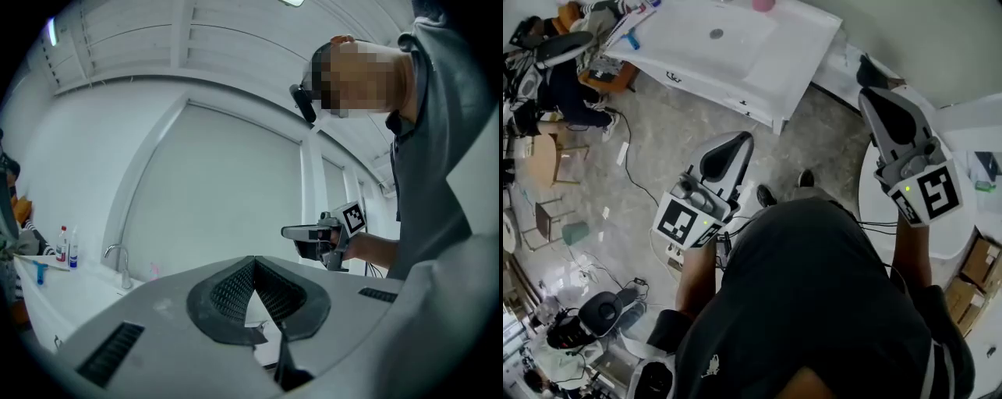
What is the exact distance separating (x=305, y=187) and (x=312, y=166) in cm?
25.9

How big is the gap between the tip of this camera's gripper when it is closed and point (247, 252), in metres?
0.84

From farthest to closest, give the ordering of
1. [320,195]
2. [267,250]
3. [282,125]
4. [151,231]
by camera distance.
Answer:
[282,125], [320,195], [267,250], [151,231]

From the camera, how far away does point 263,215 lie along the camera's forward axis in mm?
998

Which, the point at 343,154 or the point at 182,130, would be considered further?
the point at 343,154

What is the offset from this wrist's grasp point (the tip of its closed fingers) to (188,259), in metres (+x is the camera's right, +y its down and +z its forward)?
(-0.442, 0.365, 0.608)

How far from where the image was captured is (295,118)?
1268mm

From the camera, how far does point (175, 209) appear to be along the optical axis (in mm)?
778

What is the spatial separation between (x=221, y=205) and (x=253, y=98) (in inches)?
49.78

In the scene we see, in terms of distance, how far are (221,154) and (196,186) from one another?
37.0cm

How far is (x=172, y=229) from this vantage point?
735 millimetres

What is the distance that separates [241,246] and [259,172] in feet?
2.23

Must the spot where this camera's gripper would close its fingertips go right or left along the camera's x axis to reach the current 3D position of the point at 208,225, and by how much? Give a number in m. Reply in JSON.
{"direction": "left", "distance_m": 0.314}

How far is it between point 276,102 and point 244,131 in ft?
1.69

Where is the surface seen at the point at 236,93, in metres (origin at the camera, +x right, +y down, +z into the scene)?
(-0.161, -1.189, 1.051)

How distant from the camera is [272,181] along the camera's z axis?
1.12 m

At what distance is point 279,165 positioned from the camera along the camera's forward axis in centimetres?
121.3

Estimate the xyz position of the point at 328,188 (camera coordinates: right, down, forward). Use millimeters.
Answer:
(1093, -160, 1461)

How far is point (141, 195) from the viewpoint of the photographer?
2.321ft

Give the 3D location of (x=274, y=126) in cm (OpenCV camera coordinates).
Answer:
(31.1, -92.6, 133.2)

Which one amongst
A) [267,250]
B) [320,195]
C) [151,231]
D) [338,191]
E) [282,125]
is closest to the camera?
[151,231]

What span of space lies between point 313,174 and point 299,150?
19.01 inches

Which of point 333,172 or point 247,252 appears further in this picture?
point 333,172

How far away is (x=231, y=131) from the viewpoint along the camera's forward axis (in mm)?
1126

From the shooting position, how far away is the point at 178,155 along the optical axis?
88.0cm

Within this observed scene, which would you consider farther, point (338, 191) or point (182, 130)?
point (338, 191)

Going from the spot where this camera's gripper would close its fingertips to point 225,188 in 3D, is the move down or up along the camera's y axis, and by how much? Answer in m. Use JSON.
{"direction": "up", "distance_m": 0.147}
